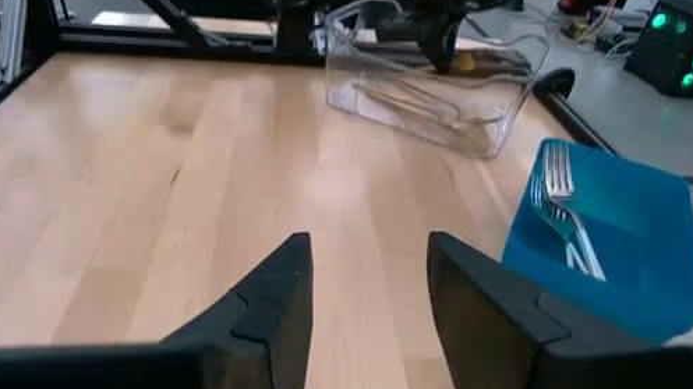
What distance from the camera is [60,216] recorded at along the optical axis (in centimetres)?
37.2

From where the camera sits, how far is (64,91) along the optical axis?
0.541 meters

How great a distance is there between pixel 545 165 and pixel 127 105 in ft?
1.541

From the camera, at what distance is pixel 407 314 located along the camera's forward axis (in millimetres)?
342

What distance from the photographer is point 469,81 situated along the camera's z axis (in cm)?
65.7

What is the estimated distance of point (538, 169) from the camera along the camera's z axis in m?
0.429

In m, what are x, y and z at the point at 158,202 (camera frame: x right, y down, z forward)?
(-0.171, 0.008, 0.402)

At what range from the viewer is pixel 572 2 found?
3728 mm

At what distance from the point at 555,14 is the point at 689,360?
4.407 meters

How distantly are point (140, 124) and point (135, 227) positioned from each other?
0.176 meters

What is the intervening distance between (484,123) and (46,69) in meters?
0.580

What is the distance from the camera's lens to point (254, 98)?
22.92 inches

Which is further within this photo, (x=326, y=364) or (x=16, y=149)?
(x=16, y=149)

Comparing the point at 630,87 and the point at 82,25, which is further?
the point at 630,87

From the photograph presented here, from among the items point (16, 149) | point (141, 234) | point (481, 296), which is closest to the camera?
point (481, 296)

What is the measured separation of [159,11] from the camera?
607 mm

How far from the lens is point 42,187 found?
0.399m

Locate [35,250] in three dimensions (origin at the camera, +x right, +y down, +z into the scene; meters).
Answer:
(-0.244, 0.044, 0.341)

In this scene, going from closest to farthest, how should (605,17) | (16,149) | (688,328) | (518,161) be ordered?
(688,328)
(16,149)
(518,161)
(605,17)

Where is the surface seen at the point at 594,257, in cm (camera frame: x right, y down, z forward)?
(20.5, 5.2, 38.4)

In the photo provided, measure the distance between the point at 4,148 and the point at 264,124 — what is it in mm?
268

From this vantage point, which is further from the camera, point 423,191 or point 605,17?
point 605,17

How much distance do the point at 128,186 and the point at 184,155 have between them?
0.070m
